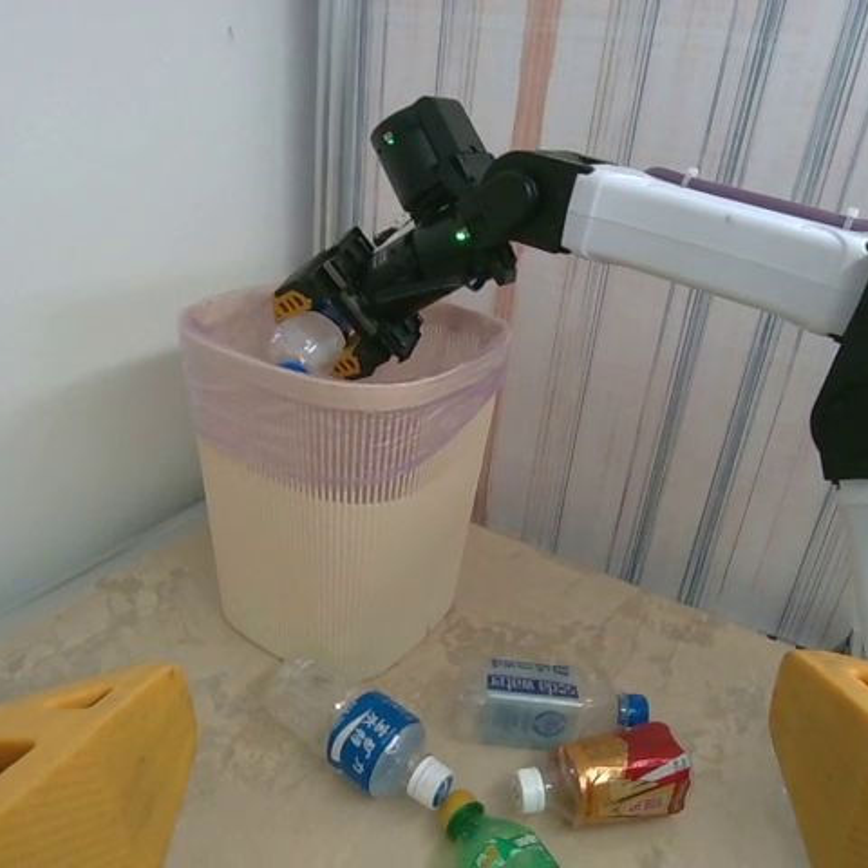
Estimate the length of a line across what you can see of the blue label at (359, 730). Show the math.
True size ≈ 4.0 cm
Opposite edges: (342, 718), (385, 749)
Size in the image = √((385 − 342)² + (749 − 718)²) = 53 px
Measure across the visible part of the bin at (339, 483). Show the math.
True size ≈ 23.5 cm
Opposite edges: (203, 473), (472, 496)
Size in the image = √((472 − 203)² + (496 − 473)²) = 270 px
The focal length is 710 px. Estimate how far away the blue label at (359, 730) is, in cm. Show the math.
Distance from the camera = focal length × true size / size in the image = 710 × 4.0 / 53 = 53.6 cm
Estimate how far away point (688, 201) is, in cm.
41.3
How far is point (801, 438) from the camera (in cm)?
74.4
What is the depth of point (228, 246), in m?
0.873
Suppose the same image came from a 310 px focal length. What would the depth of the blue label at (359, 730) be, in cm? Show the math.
Distance from the camera = focal length × true size / size in the image = 310 × 4.0 / 53 = 23.4 cm
